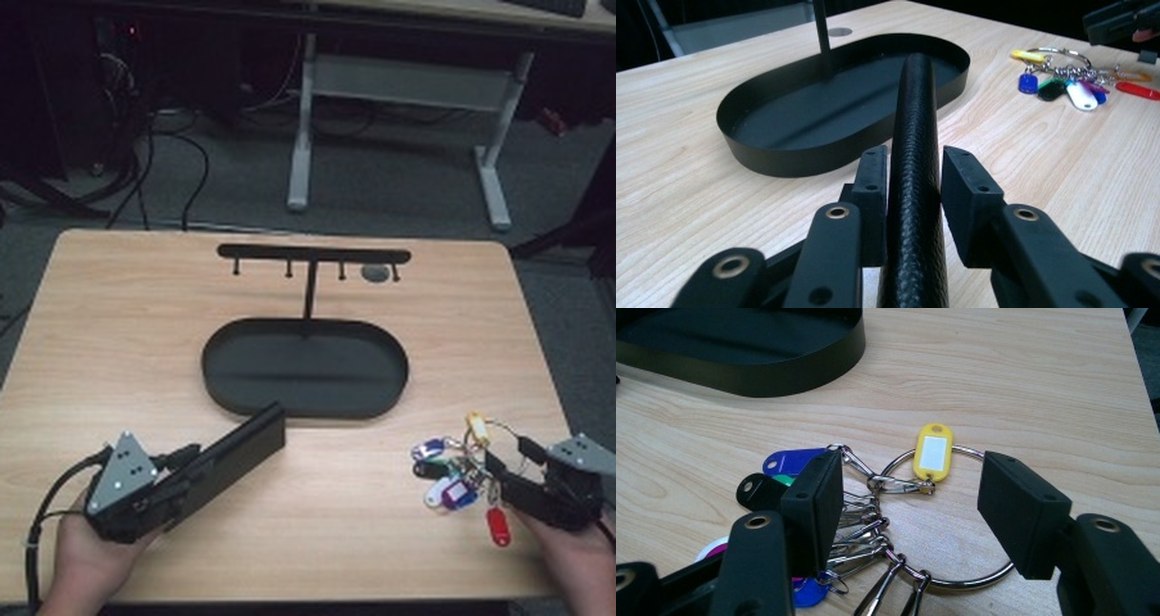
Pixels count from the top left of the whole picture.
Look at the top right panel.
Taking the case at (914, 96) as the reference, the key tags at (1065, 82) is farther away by 17.1cm.
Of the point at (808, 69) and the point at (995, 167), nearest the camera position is the point at (995, 167).
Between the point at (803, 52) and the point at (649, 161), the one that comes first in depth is the point at (649, 161).
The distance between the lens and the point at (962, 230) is 8.2cm.
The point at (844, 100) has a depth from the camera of 31.7cm.
